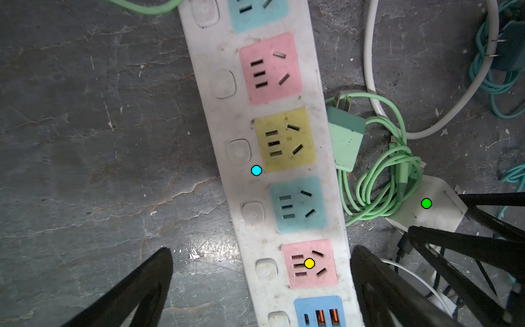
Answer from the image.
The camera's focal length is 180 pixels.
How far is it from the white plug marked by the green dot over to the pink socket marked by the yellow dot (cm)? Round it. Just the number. 13
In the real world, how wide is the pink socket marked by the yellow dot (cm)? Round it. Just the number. 3
